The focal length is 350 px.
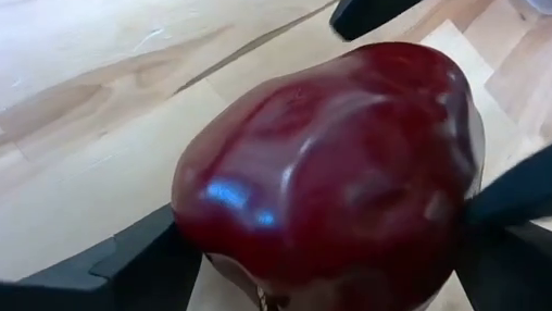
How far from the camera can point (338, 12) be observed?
123 mm

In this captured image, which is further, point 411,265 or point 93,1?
point 93,1

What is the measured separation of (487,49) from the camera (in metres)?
0.217

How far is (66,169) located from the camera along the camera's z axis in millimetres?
113

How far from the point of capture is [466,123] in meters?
0.084

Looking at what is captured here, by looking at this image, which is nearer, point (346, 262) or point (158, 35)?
point (346, 262)

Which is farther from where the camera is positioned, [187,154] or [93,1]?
[93,1]

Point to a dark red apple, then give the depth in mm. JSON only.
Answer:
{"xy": [323, 186], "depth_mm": 66}

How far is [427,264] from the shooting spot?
73 mm

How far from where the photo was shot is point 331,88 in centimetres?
7.5

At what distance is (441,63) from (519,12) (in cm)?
23.0

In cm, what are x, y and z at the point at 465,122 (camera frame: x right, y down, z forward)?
(4.7, -0.8, 8.4)

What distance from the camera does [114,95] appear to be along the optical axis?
12.6 cm

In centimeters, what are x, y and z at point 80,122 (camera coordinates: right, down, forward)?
(-6.4, -1.1, 11.9)

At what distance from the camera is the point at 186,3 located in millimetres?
148

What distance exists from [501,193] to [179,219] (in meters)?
0.068

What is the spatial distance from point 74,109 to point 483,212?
4.87 inches

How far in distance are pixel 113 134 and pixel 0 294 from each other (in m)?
0.086
